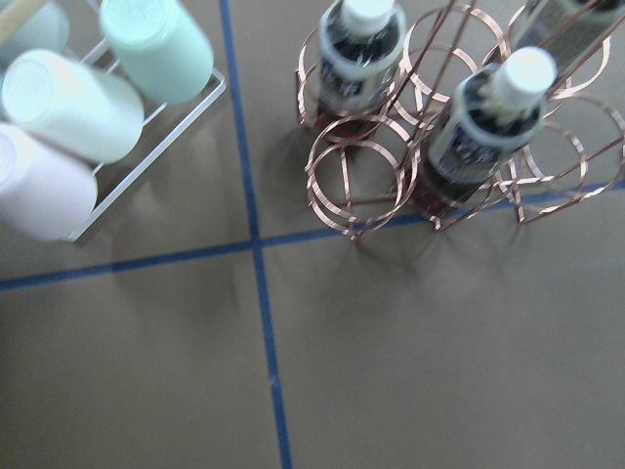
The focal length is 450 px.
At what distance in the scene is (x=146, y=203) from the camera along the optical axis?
1.550 ft

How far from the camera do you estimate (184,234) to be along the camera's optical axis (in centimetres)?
46.8

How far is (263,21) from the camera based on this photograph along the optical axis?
0.508 m

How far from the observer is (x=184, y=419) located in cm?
43.7

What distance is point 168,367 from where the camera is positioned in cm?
44.5

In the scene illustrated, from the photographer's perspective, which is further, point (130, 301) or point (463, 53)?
point (463, 53)

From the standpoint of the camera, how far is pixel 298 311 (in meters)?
0.456

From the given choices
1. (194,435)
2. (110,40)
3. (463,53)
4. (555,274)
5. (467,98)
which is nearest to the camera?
(467,98)

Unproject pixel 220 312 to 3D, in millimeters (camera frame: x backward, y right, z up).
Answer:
(-455, -93, -75)

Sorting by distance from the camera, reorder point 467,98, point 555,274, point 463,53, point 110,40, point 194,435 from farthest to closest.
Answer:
point 463,53 → point 555,274 → point 194,435 → point 110,40 → point 467,98

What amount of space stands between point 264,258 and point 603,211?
1.180ft

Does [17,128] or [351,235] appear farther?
[351,235]

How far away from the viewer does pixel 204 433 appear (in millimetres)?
435

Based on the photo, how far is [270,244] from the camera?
0.467m

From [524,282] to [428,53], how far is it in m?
0.269

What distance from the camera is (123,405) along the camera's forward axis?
43.8 cm

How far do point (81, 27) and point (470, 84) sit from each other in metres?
0.435

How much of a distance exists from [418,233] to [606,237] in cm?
19.8

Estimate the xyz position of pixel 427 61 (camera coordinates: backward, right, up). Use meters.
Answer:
(-0.502, 0.126, 0.195)

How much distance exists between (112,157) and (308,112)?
8.07 inches

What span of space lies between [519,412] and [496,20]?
1.388 feet

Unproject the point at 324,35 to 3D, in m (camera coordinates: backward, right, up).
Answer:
(-0.310, 0.008, 0.138)

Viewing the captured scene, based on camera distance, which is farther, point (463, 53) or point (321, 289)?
point (463, 53)
